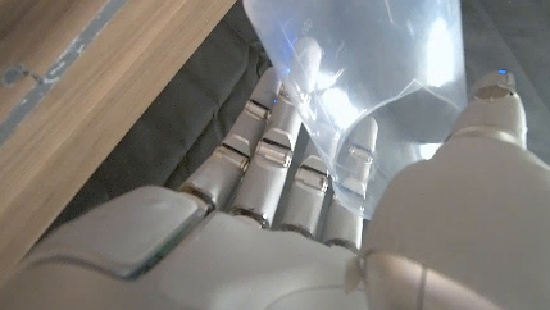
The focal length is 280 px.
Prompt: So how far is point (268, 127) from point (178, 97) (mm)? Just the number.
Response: 389

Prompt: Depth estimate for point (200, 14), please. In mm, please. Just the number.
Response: 380

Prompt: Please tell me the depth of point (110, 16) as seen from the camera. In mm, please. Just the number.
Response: 223

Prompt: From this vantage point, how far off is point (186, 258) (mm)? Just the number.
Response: 68

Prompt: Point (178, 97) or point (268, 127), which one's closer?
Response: point (268, 127)

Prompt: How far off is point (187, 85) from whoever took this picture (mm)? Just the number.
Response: 478

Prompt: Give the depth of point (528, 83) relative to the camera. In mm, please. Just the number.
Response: 580

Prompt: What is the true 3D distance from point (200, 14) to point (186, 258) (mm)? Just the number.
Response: 368

